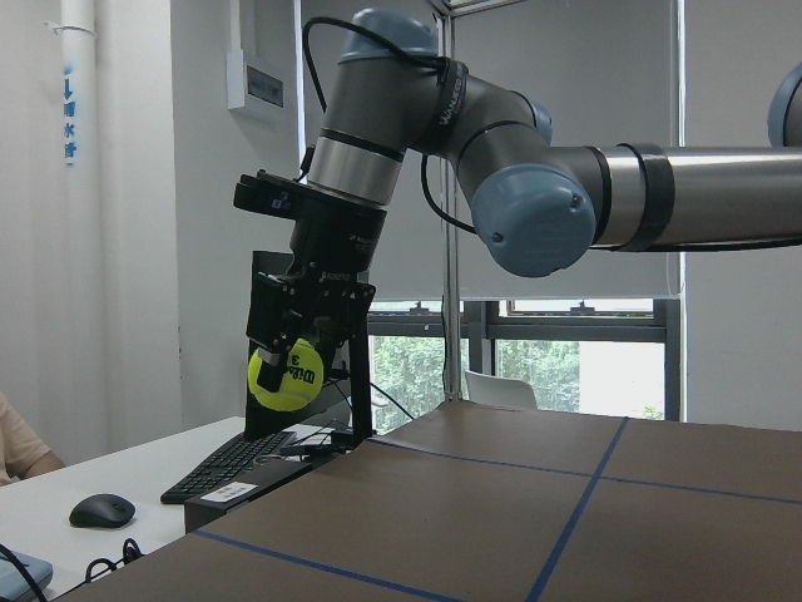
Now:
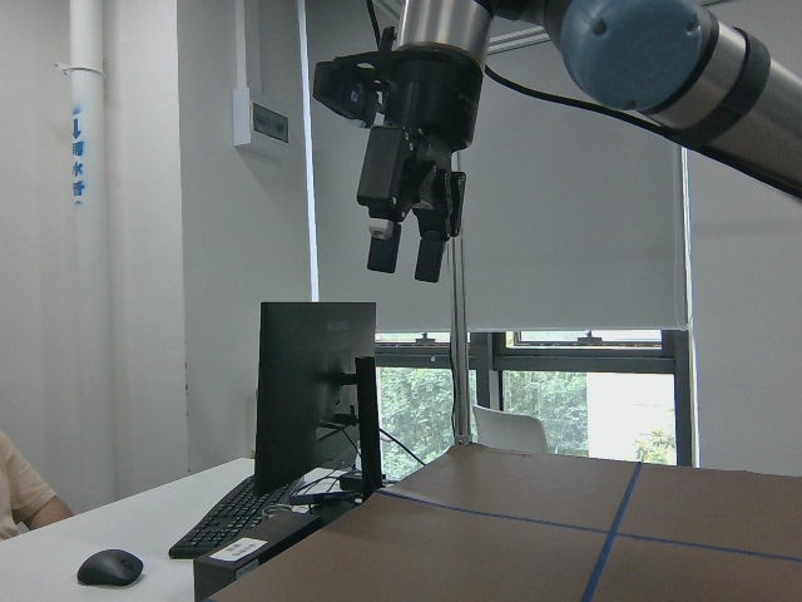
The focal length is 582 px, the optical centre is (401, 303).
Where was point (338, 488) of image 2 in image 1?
[329, 442]
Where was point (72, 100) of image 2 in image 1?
[62, 60]
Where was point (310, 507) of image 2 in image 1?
[301, 457]
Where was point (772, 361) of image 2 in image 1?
[762, 330]
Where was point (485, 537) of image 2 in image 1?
[471, 479]
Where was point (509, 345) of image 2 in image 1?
[502, 314]
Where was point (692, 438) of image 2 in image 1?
[680, 402]
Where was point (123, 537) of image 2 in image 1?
[115, 484]
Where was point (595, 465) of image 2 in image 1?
[583, 420]
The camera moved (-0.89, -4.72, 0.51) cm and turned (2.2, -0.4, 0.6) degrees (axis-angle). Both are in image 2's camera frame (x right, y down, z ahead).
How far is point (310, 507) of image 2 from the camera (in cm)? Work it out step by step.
Same point in image 1: (301, 457)
Lens distortion: small
With the camera's turn undone = (301, 457) rotated by (-2.2, 0.4, -0.6) degrees = (306, 482)
Disparity in y = 482 − 507 = -25 px
Pixels from centre = 482 − 303 = 179 px
Depth = (focal length × move down − pixels from centre × move ahead) ÷ disparity = (582 × (-4.72) − 179 × 0.51) ÷ (-25) = (-2747.04 − 91.29) ÷ (-25) = -2838.33 ÷ (-25) = 113.5 cm
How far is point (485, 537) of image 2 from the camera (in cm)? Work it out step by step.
Same point in image 1: (471, 479)
Lens distortion: small
With the camera's turn undone = (471, 479) rotated by (-2.2, 0.4, -0.6) degrees = (478, 503)
Disparity in y = 503 − 537 = -34 px
Pixels from centre = 503 − 303 = 200 px
Depth = (focal length × move down − pixels from centre × move ahead) ÷ disparity = (582 × (-4.72) − 200 × 0.51) ÷ (-34) = (-2747.04 − 102) ÷ (-34) = -2849.04 ÷ (-34) = 83.8 cm
